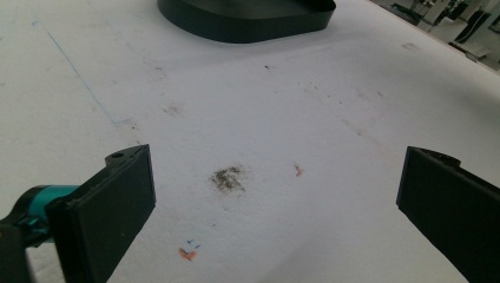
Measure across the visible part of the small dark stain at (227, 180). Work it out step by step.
Real size ≈ 2.0 cm
Edges: (213, 183), (242, 177)
Size in pixels = √((242 − 213)² + (183 − 177)²) = 30 px
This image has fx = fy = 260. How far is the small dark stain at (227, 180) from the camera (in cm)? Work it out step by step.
Distance = focal length × real size ÷ size in pixels = 260 × 2.0 ÷ 30 = 17.3 cm
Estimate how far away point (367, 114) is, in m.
0.274
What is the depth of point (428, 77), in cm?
40.2
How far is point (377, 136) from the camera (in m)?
0.254
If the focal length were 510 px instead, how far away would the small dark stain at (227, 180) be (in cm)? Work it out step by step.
Distance = focal length × real size ÷ size in pixels = 510 × 2.0 ÷ 30 = 34.0 cm
